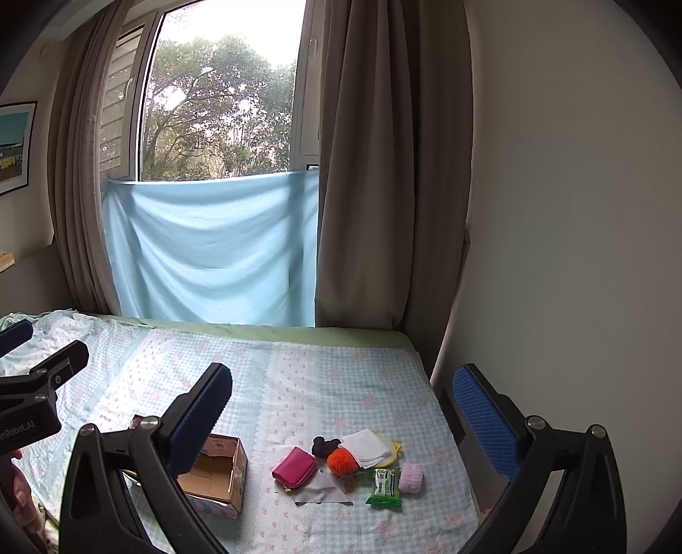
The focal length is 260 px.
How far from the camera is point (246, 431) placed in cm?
59.8

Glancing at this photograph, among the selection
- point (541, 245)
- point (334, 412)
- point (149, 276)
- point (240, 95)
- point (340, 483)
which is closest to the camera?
point (340, 483)

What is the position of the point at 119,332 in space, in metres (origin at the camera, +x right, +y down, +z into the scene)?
(-1.037, 0.240, 0.883)

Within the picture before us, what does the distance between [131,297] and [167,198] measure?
0.680m

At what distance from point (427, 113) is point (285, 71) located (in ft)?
2.219

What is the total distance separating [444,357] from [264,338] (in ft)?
2.501

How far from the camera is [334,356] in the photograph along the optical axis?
91.7 cm

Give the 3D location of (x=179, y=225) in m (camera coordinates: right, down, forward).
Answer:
(-0.790, -0.266, 1.099)

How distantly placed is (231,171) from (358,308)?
844 mm

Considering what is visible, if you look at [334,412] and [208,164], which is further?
[208,164]

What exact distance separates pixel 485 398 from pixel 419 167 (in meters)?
0.927

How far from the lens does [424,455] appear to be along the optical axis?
1.775ft

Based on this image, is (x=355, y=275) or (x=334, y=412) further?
(x=355, y=275)

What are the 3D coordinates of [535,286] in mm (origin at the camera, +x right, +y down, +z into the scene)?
(509, 16, 548)

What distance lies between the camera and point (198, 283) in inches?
47.80

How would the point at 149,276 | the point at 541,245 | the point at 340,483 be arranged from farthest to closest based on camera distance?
the point at 149,276 → the point at 541,245 → the point at 340,483

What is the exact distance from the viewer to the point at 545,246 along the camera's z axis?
20.15 inches

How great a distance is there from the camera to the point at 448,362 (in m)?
0.993

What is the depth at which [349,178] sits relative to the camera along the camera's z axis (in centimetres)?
87.0

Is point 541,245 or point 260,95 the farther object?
point 260,95

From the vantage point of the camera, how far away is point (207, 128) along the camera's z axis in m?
0.983

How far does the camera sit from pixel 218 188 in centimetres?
106.5

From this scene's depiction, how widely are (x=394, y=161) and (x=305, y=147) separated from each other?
43.7 cm
